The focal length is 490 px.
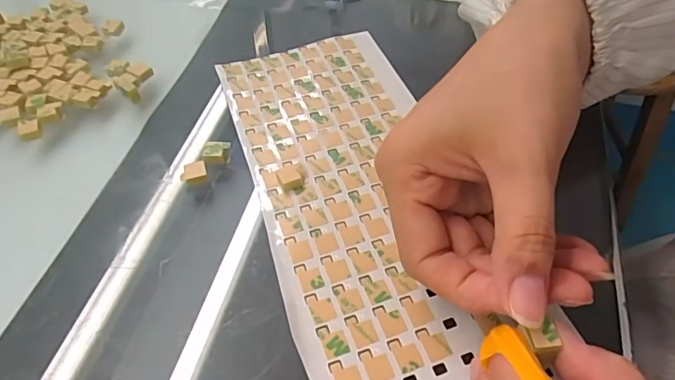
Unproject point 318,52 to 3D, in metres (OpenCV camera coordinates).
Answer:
(-0.012, -0.085, 0.298)

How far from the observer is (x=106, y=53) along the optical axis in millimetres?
304

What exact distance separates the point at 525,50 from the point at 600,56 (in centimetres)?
6.3

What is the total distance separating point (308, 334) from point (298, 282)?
0.024 m

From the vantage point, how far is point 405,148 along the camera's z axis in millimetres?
175

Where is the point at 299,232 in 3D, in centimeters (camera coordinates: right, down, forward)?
(-1.7, 1.9, 21.8)

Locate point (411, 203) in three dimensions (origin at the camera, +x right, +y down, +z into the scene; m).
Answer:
(0.027, 0.005, 0.174)

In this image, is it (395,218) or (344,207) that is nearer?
(395,218)

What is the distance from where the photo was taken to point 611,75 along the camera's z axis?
220 mm

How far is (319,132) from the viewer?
0.257 metres

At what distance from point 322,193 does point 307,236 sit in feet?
0.083

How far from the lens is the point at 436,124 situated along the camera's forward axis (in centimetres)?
17.3

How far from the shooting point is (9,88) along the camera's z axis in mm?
272

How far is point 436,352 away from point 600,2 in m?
0.158

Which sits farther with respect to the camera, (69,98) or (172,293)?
(172,293)

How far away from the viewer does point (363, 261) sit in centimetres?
20.9

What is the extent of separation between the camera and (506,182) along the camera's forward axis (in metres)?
0.161

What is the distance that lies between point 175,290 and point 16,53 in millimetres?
729

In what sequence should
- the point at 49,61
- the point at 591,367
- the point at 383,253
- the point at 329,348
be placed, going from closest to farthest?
the point at 591,367 → the point at 329,348 → the point at 383,253 → the point at 49,61

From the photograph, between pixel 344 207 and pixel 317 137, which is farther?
pixel 317 137

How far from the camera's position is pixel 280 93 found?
27.6 centimetres

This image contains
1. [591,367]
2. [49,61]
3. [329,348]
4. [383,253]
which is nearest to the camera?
[591,367]

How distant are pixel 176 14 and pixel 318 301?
0.803 feet
